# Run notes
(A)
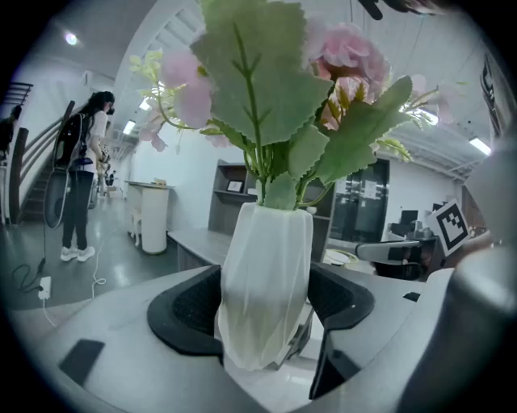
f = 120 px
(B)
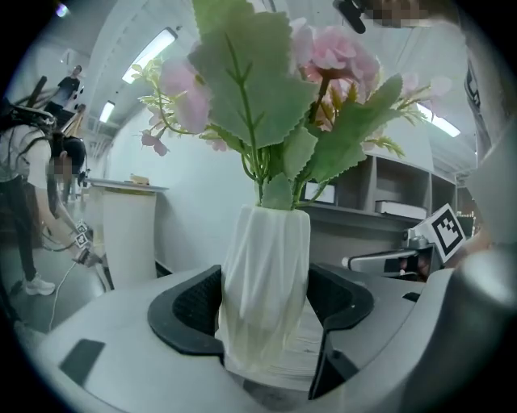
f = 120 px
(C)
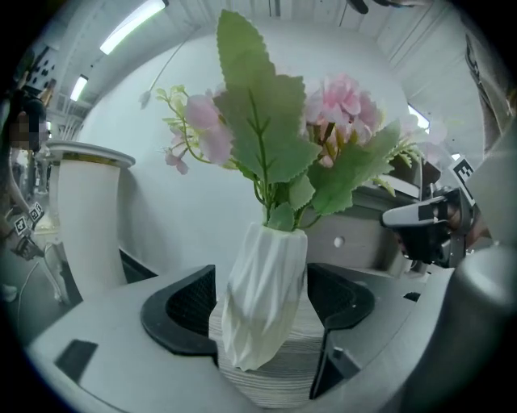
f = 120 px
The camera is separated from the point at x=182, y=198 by 530 mm.
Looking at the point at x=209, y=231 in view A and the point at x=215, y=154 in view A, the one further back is the point at x=215, y=154 in view A.
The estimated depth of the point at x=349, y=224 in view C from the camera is 451 mm.
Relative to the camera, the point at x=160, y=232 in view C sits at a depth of 550 mm.
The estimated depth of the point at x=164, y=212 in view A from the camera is 1135 mm.
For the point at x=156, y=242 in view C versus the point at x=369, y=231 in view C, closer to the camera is the point at x=369, y=231 in view C.
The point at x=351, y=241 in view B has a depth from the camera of 455 mm.
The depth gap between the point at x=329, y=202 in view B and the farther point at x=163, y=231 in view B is 330 mm.
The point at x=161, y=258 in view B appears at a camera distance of 802 mm.
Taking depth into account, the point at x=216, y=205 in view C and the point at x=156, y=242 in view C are 453 mm apart.
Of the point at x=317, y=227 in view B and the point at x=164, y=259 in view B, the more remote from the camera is the point at x=164, y=259 in view B.
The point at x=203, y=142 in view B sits 713 mm from the camera.
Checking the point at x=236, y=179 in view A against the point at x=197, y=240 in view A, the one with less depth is the point at x=197, y=240 in view A.
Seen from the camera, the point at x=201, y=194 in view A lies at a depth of 1226 mm.
